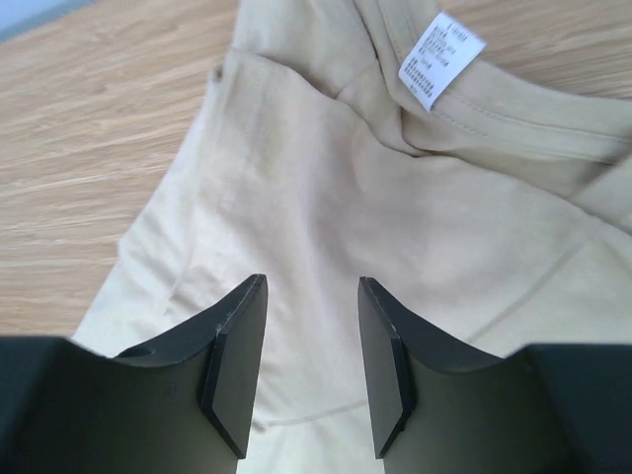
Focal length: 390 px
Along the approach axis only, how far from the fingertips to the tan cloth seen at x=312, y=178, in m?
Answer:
0.073m
